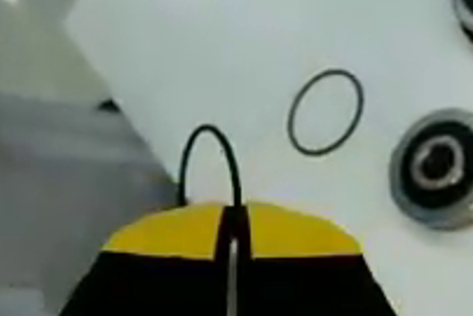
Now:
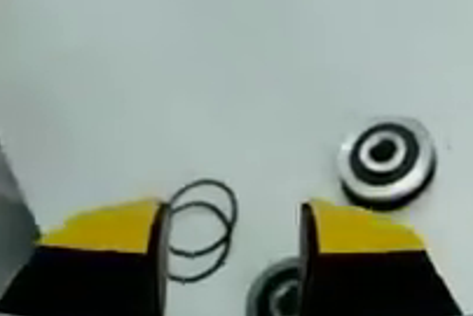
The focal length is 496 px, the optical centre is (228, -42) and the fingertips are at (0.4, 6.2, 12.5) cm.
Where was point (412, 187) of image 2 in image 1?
out of view
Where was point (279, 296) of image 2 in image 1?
[422, 159]
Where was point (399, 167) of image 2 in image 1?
out of view
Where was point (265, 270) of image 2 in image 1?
[406, 133]
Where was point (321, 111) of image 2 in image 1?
out of view
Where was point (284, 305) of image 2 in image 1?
[430, 168]
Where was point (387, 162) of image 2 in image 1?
out of view
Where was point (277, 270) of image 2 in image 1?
[419, 129]
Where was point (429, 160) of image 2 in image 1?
out of view
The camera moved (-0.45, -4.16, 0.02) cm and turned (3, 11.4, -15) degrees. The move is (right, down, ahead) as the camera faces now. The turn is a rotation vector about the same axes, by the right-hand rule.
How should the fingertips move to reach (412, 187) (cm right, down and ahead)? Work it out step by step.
Same point in image 1: out of view, so can't triangulate
Depth by eye ≈ 17.6 cm
Right of the camera ≈ 7.4 cm
Down from the camera ≈ 9.3 cm
From the fingertips = (right, down, depth) − fingertips = (7.4, 9.3, 17.6) − (0.4, 6.2, 12.5) = (7.0, 3.1, 5.1) cm
Between the fingers? no
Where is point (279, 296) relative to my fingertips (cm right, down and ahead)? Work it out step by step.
Same point in image 1: (422, 159)
Lens distortion: too large to triangulate
Depth by eye ≈ 15.9 cm
Right of the camera ≈ 2.0 cm
Down from the camera ≈ 13.1 cm
From the fingertips = (right, down, depth) − fingertips = (2.0, 13.1, 15.9) − (0.4, 6.2, 12.5) = (1.6, 6.9, 3.4) cm
Between the fingers? no
